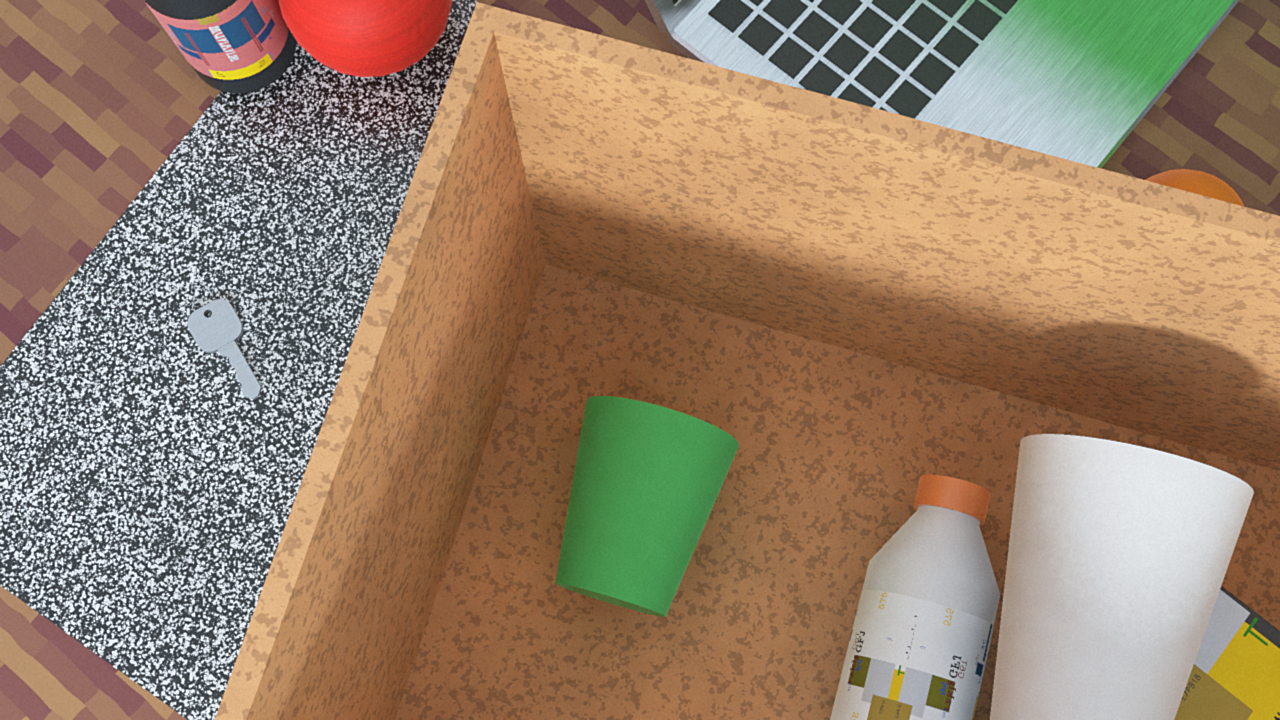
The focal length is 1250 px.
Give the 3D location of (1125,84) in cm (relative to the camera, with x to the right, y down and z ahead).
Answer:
(23.4, -13.3, 60.4)

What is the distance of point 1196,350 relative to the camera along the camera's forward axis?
459 mm

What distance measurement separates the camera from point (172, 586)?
55.5cm

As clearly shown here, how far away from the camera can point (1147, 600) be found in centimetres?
41.4

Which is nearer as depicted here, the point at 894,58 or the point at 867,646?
the point at 867,646

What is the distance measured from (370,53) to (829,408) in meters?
0.264

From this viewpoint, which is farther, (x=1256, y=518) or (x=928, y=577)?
(x=1256, y=518)

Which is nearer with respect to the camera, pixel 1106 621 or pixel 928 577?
pixel 1106 621

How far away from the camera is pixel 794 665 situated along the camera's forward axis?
21.40 inches

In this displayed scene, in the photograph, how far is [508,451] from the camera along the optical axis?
0.567 meters

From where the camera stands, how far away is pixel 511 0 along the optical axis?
2.064 ft

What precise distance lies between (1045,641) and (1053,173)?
0.161 meters

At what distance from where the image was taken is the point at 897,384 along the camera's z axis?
575mm

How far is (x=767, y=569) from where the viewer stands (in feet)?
1.818

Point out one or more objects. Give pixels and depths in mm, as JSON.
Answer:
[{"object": "key", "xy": [224, 340], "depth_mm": 580}, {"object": "bottle", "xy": [924, 613], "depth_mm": 496}]

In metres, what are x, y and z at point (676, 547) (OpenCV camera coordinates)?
(0.015, 0.076, 0.504)

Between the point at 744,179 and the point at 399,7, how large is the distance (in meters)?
0.215

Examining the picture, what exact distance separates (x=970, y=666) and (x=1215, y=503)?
12.4 centimetres
